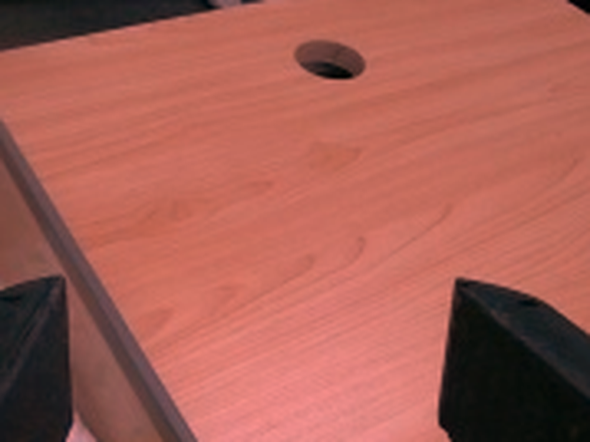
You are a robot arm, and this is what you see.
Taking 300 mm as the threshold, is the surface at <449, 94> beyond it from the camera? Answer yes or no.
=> yes
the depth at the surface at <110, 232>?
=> ~358 mm
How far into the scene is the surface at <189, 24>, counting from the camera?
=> ~517 mm
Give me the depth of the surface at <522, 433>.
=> ~85 mm
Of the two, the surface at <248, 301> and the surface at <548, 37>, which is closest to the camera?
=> the surface at <248, 301>
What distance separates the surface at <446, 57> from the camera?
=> ~546 mm
